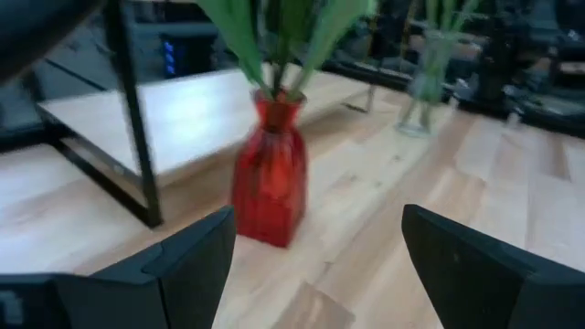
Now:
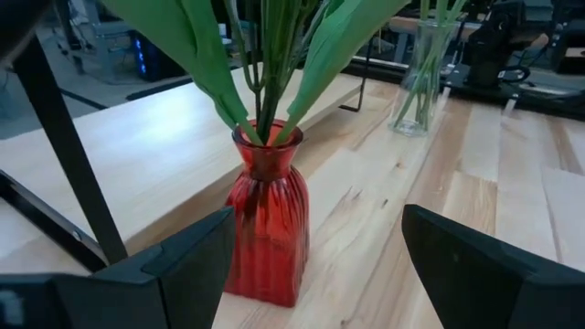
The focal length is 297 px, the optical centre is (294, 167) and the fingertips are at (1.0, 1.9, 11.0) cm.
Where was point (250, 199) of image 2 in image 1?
[259, 150]
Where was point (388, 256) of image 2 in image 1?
[375, 223]
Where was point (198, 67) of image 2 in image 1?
[232, 26]
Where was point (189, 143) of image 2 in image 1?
[212, 116]
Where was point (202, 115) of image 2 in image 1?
[223, 99]
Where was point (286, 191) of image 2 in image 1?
[290, 144]
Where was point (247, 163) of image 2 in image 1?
[260, 116]
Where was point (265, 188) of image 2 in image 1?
[272, 141]
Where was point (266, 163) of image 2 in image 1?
[276, 117]
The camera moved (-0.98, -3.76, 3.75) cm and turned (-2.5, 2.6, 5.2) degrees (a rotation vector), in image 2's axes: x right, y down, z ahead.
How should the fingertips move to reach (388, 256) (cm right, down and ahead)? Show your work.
In image 1: (375, 223)
Lens distortion: small
Corrected for the turn = (375, 223) rotated by (2.5, -2.6, -5.2) degrees = (364, 202)
Shift in y = 202 - 256 = -54 px
Pixels from centre = 202 - 167 = 35 px
Depth = (focal length * move down - pixels from centre * move ahead) / shift = (297 * (-3.76) - 35 * 3.75) / (-54) = (-1116.72 - 131.25) / (-54) = -1247.97 / (-54) = 23.1 cm
Right of the camera = (x - centre x) * depth / focal length = (388 - 294) * 23.1 / 297 = 7.3 cm
Down from the camera = (y - centre y) * depth / focal length = (256 - 167) * 23.1 / 297 = 6.9 cm
Offset = (right, down, depth) - fingertips = (7.3, 6.9, 23.1) - (1.0, 1.9, 11.0) = (6.3, 5.0, 12.1) cm
Is that point where the fingertips would close? no
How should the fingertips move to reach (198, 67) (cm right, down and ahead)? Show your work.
In image 1: (232, 26)
Lens distortion: small
Corrected for the turn = (232, 26) rotated by (2.5, -2.6, -5.2) degrees = (203, 15)
Shift in y = 15 - 67 = -52 px
Pixels from centre = 15 - 167 = -152 px
Depth = (focal length * move down - pixels from centre * move ahead) / shift = (297 * (-3.76) - (-152) * 3.75) / (-52) = (-1116.72 - (-570)) / (-52) = -546.72 / (-52) = 10.5 cm
Right of the camera = (x - centre x) * depth / focal length = (198 - 294) * 10.5 / 297 = -3.4 cm
Down from the camera = (y - centre y) * depth / focal length = (67 - 167) * 10.5 / 297 = -3.5 cm
Offset = (right, down, depth) - fingertips = (-3.4, -3.5, 10.5) - (1.0, 1.9, 11.0) = (-4.4, -5.4, -0.5) cm
Is that point where the fingertips would close? no
